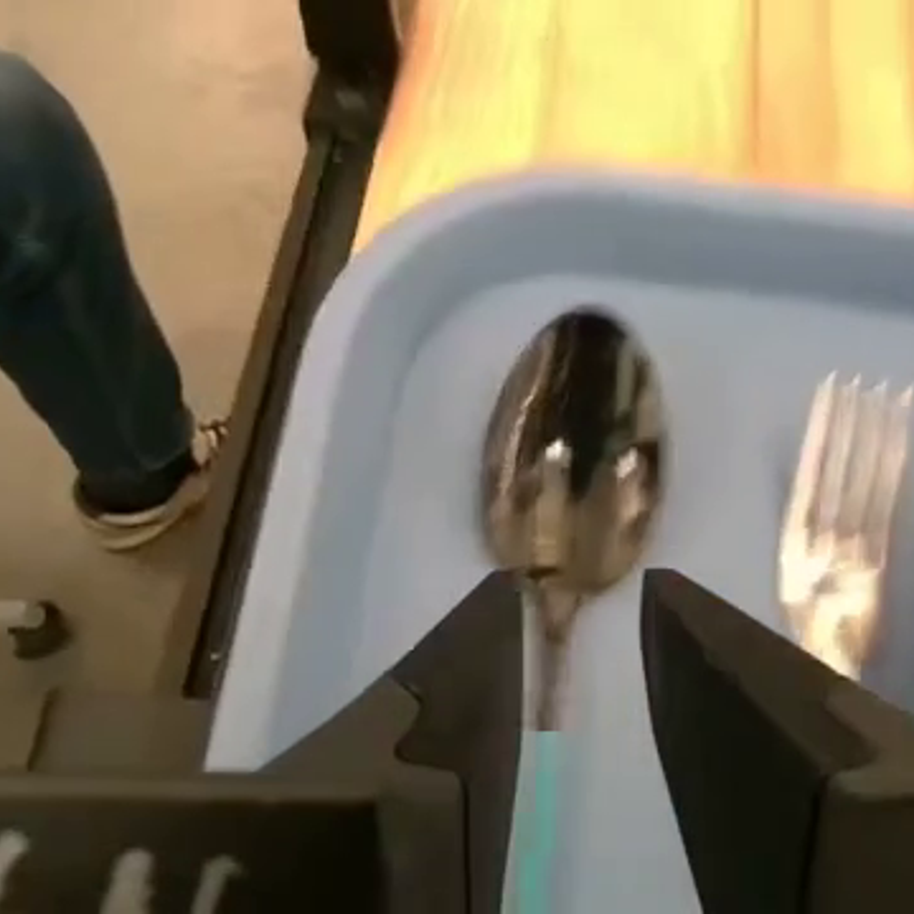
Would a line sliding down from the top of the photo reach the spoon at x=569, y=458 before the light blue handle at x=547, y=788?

Yes.

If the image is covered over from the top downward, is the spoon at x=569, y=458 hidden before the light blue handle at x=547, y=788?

Yes.

